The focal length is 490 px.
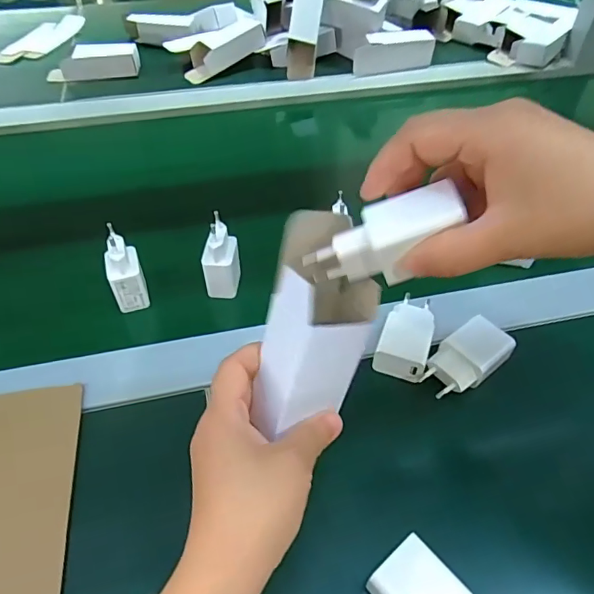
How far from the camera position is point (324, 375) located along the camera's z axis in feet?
0.89

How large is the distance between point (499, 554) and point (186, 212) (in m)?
0.68

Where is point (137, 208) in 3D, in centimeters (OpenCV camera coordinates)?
(-27.2, -15.0, 83.3)

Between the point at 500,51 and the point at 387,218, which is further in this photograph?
the point at 500,51

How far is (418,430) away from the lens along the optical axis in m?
0.56

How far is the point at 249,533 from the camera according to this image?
230mm

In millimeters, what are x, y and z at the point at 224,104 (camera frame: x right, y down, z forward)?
(-115, -305, 775)

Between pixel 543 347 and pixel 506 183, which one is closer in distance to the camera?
pixel 506 183

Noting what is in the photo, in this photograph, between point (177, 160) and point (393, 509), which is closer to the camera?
point (393, 509)

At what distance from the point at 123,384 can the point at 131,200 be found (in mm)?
517

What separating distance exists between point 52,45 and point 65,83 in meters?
0.13

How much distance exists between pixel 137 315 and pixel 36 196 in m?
0.45

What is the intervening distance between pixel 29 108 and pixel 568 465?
0.81m

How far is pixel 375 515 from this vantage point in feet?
1.81

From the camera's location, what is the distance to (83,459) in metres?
0.34

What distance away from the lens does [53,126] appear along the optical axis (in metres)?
0.73

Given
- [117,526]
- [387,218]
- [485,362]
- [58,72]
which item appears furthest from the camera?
[58,72]

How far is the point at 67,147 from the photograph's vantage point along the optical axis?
0.78 meters

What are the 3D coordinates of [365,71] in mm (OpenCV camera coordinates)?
(105, -344, 747)

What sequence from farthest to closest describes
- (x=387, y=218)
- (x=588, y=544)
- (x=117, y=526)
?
(x=588, y=544) → (x=117, y=526) → (x=387, y=218)

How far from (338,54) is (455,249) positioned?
2.282 feet

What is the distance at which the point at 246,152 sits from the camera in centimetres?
85.0

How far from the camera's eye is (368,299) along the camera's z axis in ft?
0.88
